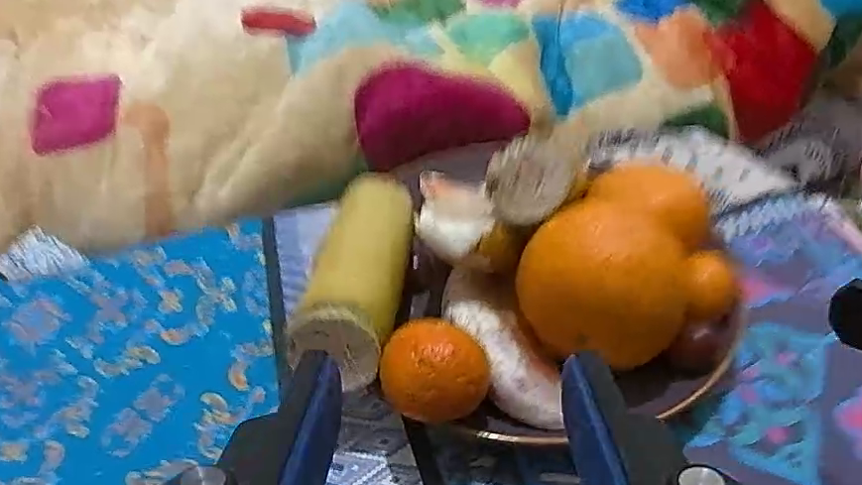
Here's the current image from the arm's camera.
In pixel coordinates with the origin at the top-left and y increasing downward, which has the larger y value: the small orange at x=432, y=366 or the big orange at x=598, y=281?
The small orange
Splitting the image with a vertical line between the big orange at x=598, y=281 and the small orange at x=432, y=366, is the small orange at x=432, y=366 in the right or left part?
Left
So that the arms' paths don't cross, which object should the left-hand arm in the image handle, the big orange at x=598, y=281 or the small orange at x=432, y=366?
The small orange
